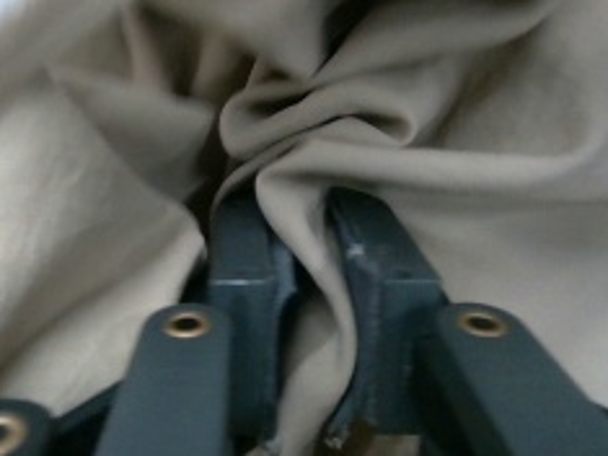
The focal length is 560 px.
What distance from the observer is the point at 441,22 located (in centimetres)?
10.1

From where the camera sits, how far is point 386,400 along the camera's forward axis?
0.083 m

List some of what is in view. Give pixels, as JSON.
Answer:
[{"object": "beige cloth", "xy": [27, 208]}]

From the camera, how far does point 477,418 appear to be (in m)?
0.063

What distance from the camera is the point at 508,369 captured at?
68 millimetres

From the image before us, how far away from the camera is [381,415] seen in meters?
0.083

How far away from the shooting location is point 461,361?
69 millimetres

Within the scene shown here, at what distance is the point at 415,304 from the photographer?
8.1cm

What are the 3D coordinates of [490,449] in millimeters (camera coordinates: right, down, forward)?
(19, 22, 60)

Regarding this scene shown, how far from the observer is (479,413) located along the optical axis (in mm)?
63
